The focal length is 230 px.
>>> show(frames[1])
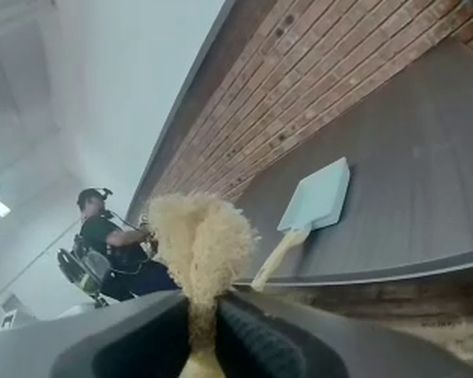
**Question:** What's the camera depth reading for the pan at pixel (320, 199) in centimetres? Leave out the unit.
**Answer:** 53.7

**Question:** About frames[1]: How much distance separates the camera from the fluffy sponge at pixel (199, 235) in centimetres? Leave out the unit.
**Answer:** 10.5

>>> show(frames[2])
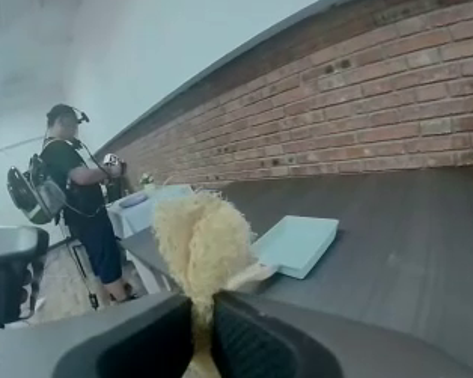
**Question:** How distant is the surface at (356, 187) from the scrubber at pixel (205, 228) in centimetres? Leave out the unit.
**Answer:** 83.2

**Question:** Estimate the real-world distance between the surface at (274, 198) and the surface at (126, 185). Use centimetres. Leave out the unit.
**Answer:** 258.5

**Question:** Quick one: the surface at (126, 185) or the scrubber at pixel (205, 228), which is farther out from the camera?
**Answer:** surface at (126, 185)

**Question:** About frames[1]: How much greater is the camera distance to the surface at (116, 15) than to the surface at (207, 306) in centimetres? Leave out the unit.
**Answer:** 85.8

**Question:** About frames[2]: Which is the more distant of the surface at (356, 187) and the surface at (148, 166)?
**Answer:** surface at (148, 166)

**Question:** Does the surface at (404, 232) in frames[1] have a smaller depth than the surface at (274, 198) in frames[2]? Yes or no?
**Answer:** Yes

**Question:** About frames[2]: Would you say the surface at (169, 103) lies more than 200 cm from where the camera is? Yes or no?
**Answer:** No

